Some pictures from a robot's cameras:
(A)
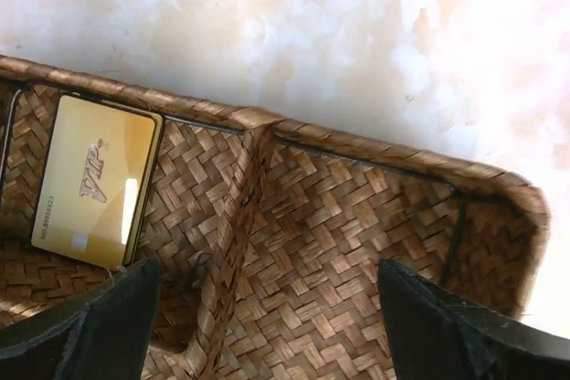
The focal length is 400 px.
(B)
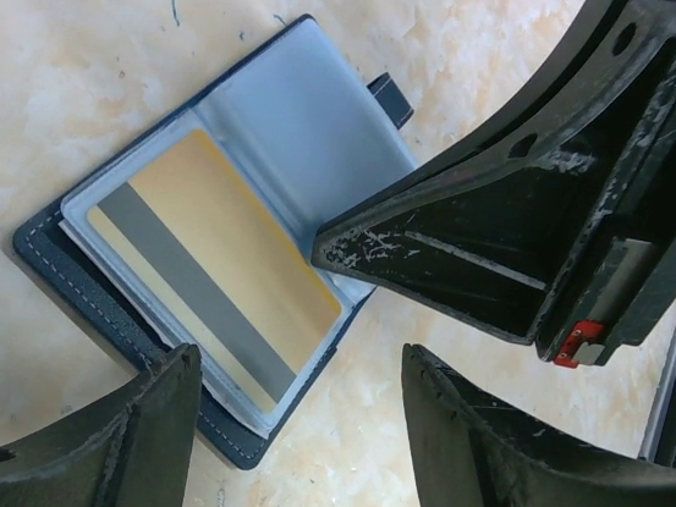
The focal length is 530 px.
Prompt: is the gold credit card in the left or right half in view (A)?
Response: left

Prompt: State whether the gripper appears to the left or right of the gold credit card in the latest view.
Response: right

